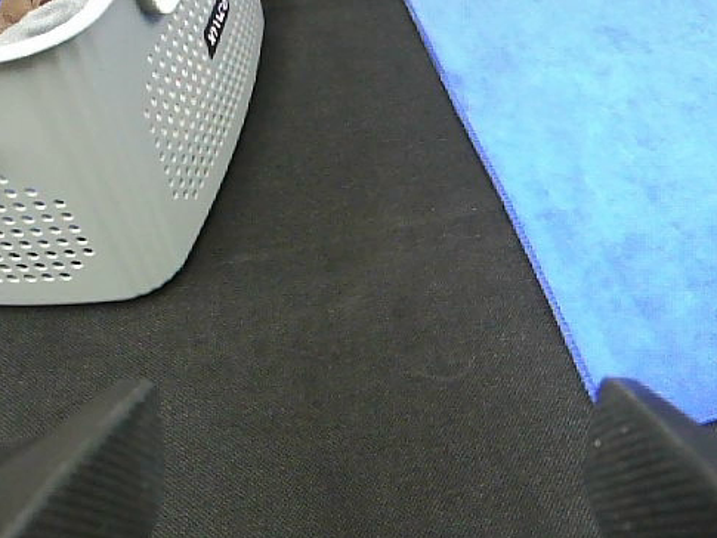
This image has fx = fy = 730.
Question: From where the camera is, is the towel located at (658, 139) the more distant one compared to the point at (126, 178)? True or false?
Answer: True

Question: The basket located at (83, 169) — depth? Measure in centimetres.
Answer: Around 36.4 centimetres

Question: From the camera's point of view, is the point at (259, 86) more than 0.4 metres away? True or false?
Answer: True

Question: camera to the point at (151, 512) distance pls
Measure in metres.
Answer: Around 0.118 metres

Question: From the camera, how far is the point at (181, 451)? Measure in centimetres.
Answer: Around 38.6 centimetres

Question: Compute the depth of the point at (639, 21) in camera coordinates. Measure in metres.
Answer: Around 0.604 metres

